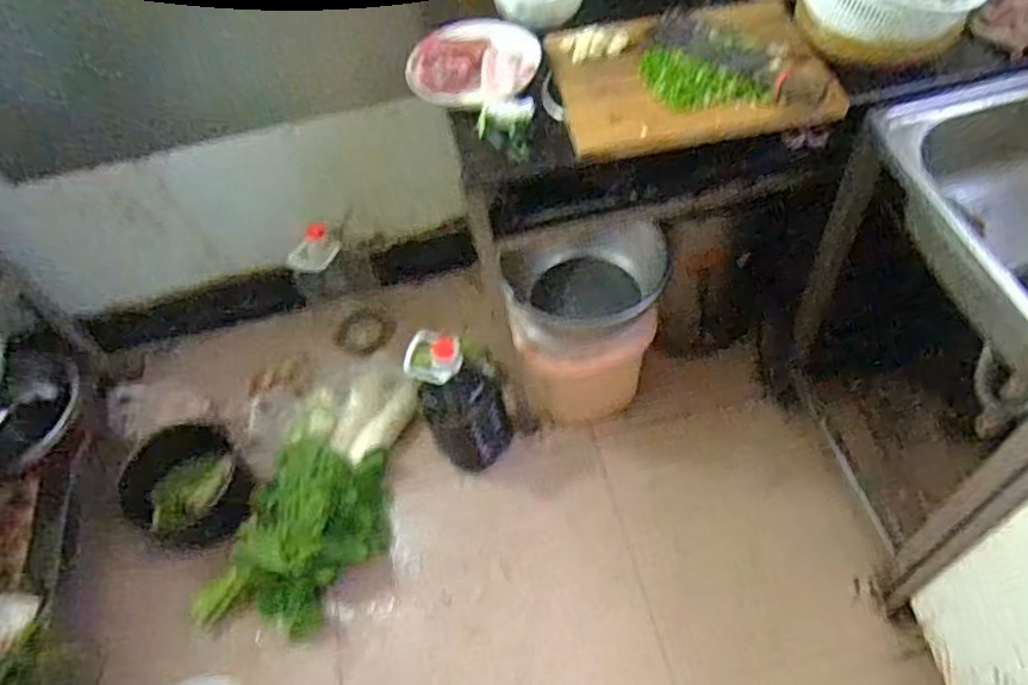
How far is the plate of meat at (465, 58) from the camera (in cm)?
105.2
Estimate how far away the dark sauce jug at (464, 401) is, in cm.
146.6
